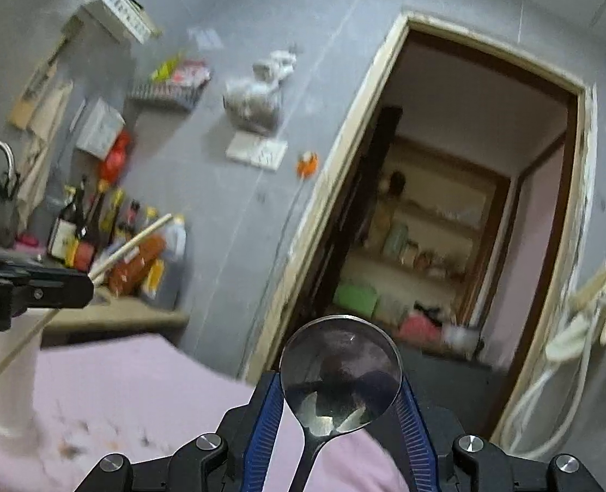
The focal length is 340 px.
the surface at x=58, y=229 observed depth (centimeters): 78.7
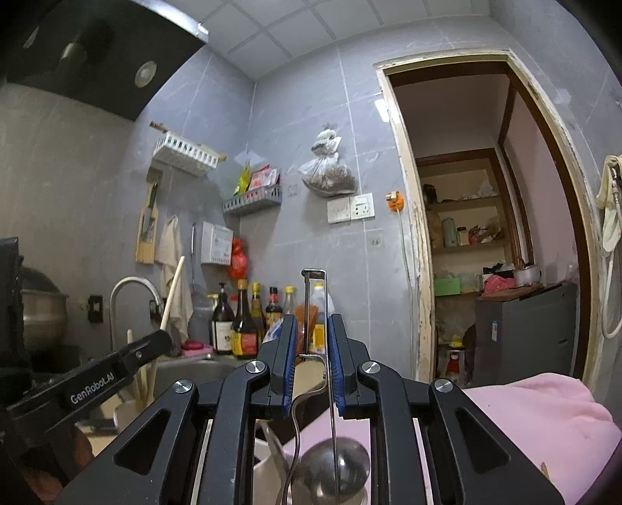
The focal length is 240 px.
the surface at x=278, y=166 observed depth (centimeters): 101.3
